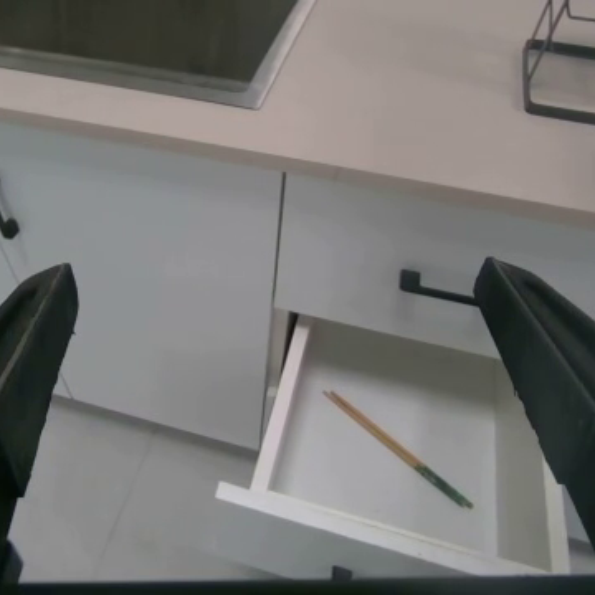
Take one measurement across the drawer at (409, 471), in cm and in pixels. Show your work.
Real span ≈ 33.4 cm
Edges: (264, 439), (562, 505)
Apparent span = √((562 − 264)² + (505 − 439)²) = 305 px
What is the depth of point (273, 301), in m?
0.65
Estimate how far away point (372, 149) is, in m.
0.48
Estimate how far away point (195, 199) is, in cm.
54.8
